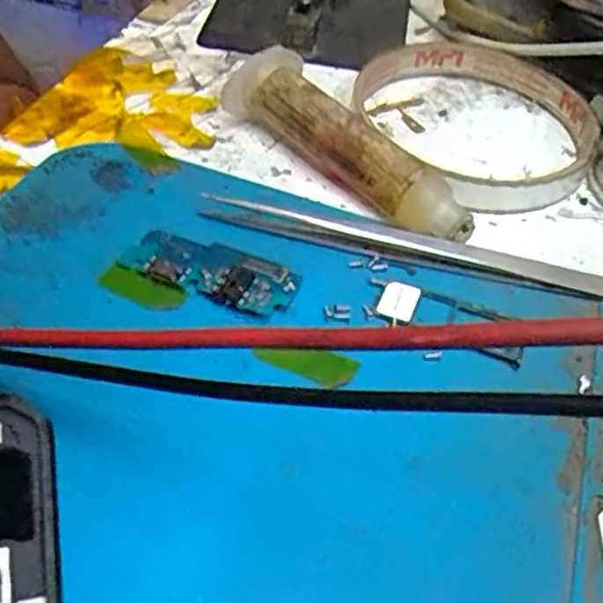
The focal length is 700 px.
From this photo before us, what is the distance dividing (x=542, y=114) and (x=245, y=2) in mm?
131

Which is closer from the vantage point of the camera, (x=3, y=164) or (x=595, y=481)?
(x=595, y=481)

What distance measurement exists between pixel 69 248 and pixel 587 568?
14.6cm

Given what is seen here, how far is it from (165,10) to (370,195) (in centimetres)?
14.3

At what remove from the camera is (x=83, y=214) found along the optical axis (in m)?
0.20

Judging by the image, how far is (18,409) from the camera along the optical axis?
0.382ft

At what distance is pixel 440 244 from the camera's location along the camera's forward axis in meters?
0.19

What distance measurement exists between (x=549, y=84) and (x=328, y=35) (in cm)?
8.9

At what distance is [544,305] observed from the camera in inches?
7.37

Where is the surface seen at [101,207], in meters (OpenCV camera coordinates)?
(-0.057, -0.027, 0.200)

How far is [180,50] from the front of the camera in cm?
26.8

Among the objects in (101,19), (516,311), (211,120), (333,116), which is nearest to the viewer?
(516,311)

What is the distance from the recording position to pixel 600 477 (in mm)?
153

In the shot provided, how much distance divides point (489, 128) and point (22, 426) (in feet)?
0.64

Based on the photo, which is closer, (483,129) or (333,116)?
(333,116)

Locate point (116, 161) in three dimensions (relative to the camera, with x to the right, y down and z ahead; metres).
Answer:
(-0.057, -0.043, 0.216)

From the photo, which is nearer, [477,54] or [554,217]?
[554,217]

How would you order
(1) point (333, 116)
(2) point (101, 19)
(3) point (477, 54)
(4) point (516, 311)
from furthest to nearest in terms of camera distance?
(2) point (101, 19), (3) point (477, 54), (1) point (333, 116), (4) point (516, 311)

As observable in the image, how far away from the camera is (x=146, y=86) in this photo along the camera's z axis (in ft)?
0.81

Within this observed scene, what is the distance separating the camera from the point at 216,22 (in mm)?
285

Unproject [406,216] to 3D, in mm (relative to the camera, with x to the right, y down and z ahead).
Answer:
(30, -24, 201)

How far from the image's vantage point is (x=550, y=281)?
19.2 centimetres

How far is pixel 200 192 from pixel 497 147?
10.7 cm
